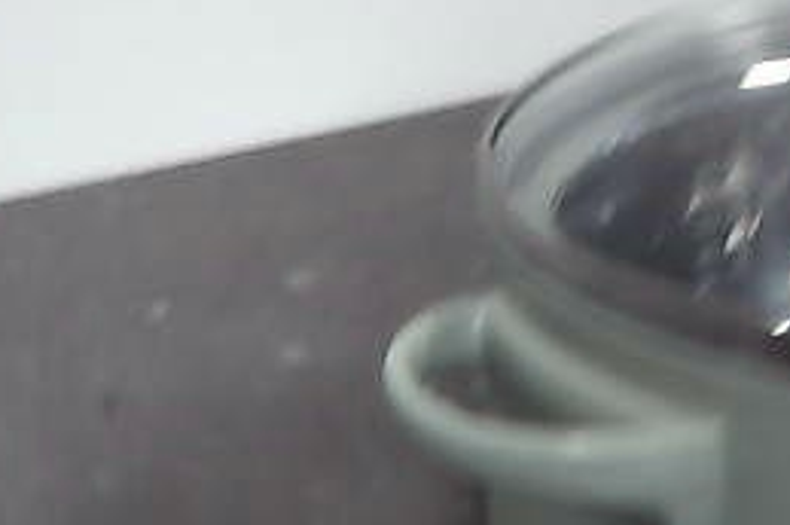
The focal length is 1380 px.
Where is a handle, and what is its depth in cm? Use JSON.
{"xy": [645, 456], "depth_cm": 23.7}
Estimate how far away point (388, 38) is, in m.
0.800
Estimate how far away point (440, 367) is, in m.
0.285
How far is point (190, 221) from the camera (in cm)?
71.5
